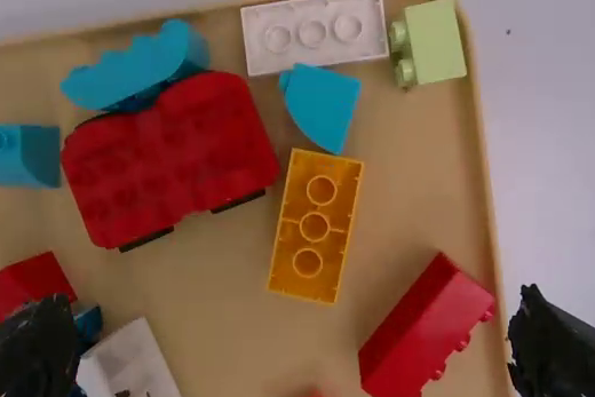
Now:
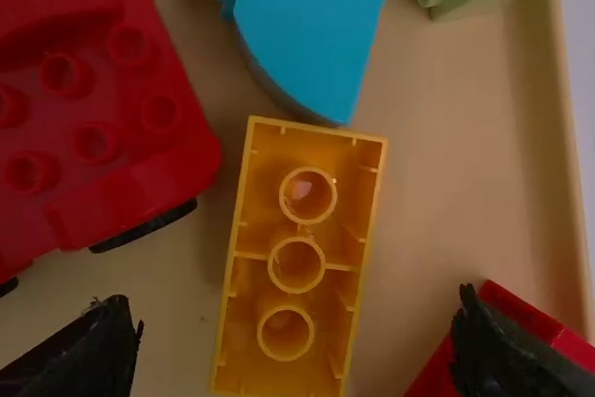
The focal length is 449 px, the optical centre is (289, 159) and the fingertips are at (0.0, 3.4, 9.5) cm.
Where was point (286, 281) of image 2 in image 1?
[309, 236]
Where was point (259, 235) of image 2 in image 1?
[295, 210]
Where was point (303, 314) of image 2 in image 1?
[317, 253]
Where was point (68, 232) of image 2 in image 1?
[201, 202]
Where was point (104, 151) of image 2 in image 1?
[220, 164]
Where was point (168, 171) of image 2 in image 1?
[250, 174]
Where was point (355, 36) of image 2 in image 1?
[345, 110]
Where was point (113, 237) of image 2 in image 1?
[222, 205]
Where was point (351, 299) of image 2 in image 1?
[343, 247]
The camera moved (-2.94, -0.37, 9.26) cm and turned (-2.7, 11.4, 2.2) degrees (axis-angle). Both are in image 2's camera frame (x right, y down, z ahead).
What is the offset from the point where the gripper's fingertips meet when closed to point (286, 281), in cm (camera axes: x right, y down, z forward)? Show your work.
Match in image 1: (309, 236)
Lens distortion: small
Corrected for the turn = (309, 236) rotated by (2.7, -11.4, -2.2) degrees = (222, 216)
Disparity in y = 216 - 281 = -65 px
Pixels from centre = 216 - 159 = 57 px
Depth = (focal length * move down - pixels from centre * move ahead) / disparity = (449 * (-0.37) - 57 * 9.26) / (-65) = (-166.13 - 527.82) / (-65) = -693.95 / (-65) = 10.7 cm
Right of the camera = (x - centre x) * depth / focal length = (286 - 289) * 10.7 / 449 = -0.1 cm
Down from the camera = (y - centre y) * depth / focal length = (281 - 159) * 10.7 / 449 = 2.9 cm
From the fingertips = (right, down, depth) - fingertips = (-0.1, 2.9, 10.7) - (0.0, 3.4, 9.5) = (-0.1, -0.5, 1.2) cm
Between the fingers? maybe
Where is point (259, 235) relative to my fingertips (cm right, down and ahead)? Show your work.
Match in image 1: (295, 210)
Lens distortion: small
Corrected for the turn = (295, 210) rotated by (2.7, -11.4, -2.2) degrees = (206, 191)
Disparity in x = 206 - 259 = -53 px
Pixels from centre = 206 - 289 = -83 px
Depth = (focal length * move right - pixels from centre * move ahead) / disparity = (449 * (-2.94) - (-83) * 9.26) / (-53) = (-1320.06 - (-768.58)) / (-53) = -551.48 / (-53) = 10.4 cm
Right of the camera = (x - centre x) * depth / focal length = (259 - 289) * 10.4 / 449 = -0.7 cm
Down from the camera = (y - centre y) * depth / focal length = (235 - 159) * 10.4 / 449 = 1.8 cm
From the fingertips = (right, down, depth) - fingertips = (-0.7, 1.8, 10.4) - (0.0, 3.4, 9.5) = (-0.7, -1.6, 0.9) cm
Between the fingers? no
